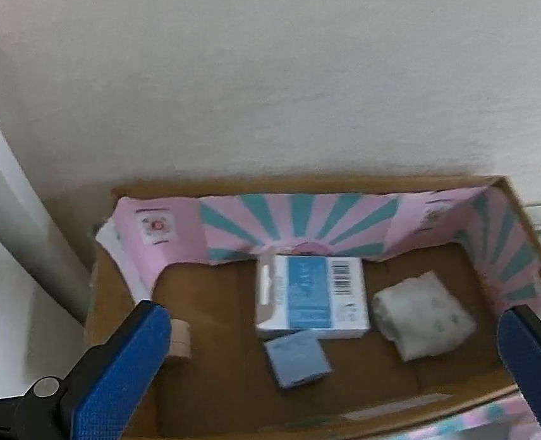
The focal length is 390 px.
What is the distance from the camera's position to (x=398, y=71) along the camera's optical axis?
0.757 ft

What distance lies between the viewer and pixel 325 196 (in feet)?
0.949

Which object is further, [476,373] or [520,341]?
[476,373]

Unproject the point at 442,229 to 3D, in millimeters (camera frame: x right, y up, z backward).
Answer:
(160, -8, -337)

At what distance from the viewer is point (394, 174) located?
305mm

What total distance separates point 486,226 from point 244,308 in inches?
9.04

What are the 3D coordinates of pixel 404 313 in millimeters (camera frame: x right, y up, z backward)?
(109, -78, -299)

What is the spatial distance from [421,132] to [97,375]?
0.268 metres

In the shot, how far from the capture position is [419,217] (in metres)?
0.318

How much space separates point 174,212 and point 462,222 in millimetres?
258

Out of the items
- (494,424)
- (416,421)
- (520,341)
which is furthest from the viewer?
(494,424)

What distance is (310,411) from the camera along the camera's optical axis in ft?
0.899

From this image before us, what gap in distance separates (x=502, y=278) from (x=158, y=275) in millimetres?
307

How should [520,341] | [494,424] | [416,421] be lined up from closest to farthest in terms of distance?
[520,341], [416,421], [494,424]

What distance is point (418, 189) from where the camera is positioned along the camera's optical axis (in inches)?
11.72

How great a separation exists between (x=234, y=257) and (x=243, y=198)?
0.069 m

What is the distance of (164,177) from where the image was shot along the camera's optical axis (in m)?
0.282

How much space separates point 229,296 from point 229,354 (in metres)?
0.051

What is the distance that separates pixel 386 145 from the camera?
28.0cm

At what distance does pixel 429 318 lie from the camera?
0.294m

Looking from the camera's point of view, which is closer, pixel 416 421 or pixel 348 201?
pixel 416 421

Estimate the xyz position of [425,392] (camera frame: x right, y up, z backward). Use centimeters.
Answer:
(12.2, -14.2, -27.5)
